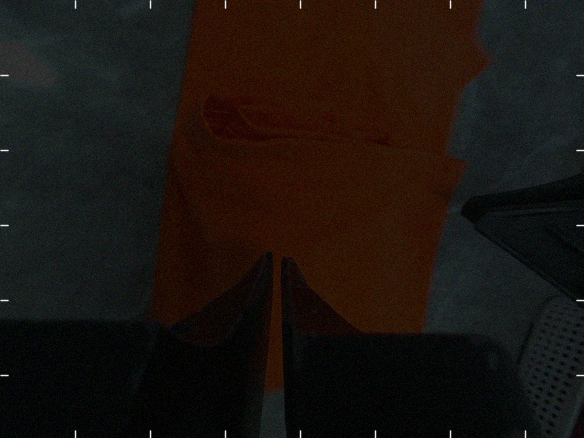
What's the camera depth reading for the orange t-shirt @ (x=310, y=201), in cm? Approx. 22.4 cm.
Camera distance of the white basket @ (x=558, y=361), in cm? Approx. 49.1 cm.
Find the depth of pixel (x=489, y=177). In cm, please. Approx. 36.6 cm.
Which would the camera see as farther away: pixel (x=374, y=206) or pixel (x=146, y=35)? Pixel (x=374, y=206).
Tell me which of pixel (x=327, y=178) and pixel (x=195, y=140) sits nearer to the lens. Pixel (x=195, y=140).
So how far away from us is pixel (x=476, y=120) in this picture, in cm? Approx. 32.9 cm.
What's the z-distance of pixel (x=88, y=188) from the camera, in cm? Approx. 16.3 cm.
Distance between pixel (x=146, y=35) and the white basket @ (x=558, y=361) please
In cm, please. Approx. 61.7 cm.
